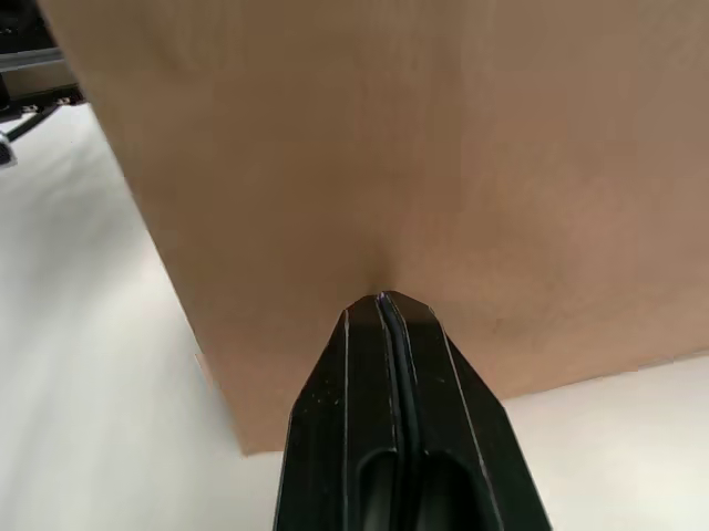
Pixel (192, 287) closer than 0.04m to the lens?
No
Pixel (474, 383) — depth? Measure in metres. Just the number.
0.065
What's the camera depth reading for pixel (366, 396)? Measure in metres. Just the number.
0.062
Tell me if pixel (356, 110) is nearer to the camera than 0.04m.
No
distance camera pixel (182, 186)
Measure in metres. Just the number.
0.076
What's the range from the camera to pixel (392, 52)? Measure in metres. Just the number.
0.067
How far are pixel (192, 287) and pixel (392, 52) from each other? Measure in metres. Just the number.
0.059
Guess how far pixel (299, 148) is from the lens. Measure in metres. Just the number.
0.074
